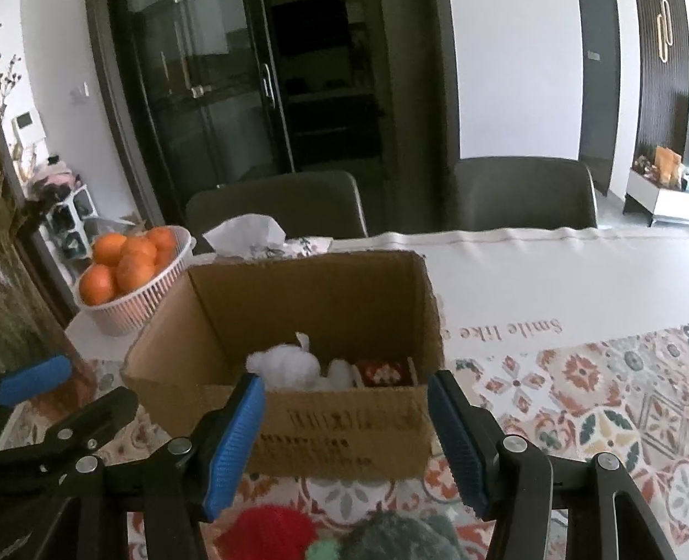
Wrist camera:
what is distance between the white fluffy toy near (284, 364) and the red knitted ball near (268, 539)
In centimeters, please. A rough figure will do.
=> 15 cm
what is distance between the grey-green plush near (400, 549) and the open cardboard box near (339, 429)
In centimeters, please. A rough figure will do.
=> 10 cm
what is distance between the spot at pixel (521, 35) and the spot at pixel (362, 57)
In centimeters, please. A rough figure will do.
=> 70 cm
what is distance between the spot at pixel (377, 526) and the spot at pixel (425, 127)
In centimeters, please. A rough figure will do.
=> 158 cm
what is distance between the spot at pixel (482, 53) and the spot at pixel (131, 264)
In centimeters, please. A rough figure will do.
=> 135 cm
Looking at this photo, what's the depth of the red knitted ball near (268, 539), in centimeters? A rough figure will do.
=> 18 cm
